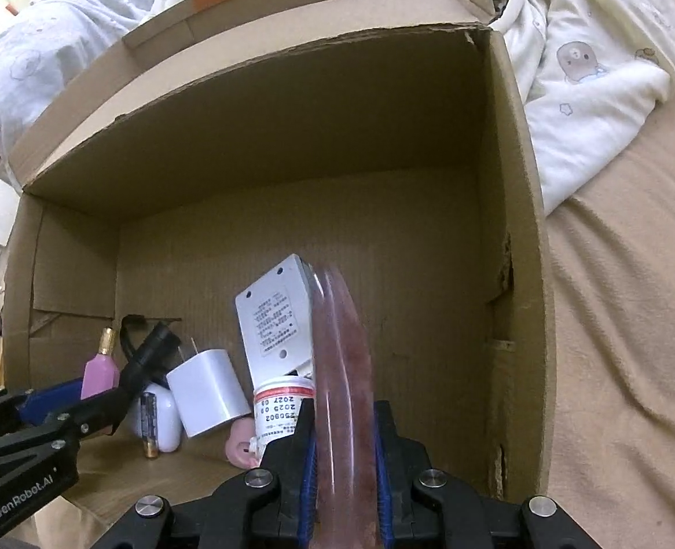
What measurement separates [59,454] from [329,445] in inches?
4.28

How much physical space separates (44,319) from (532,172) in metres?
0.279

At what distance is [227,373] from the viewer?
0.617 feet

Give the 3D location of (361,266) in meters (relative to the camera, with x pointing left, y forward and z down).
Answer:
(-0.013, 0.192, -0.005)

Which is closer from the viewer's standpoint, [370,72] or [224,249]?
[370,72]

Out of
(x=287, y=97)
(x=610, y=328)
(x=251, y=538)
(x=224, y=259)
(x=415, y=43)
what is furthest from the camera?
(x=224, y=259)

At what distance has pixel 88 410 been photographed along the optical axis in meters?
0.138

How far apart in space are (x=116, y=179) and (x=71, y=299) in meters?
0.099

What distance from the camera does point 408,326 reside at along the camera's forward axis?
7.01 inches

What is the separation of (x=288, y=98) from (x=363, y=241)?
0.292ft

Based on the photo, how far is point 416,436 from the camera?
16.3cm

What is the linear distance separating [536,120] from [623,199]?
0.255ft

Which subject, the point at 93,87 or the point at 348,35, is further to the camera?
the point at 93,87

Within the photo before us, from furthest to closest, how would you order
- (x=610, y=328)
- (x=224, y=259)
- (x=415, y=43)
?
(x=224, y=259)
(x=610, y=328)
(x=415, y=43)

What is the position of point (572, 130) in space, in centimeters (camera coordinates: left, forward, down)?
(-15.3, 18.5, -10.1)

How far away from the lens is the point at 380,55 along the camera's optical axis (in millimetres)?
108

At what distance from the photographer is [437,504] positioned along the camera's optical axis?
6.2 centimetres

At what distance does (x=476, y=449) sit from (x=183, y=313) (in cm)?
19.8

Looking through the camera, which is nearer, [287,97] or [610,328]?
[287,97]

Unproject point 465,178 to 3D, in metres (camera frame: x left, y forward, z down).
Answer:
(-0.070, 0.183, -0.055)

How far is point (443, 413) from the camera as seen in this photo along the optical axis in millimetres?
162

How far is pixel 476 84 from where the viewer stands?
0.378 ft

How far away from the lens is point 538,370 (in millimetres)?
75
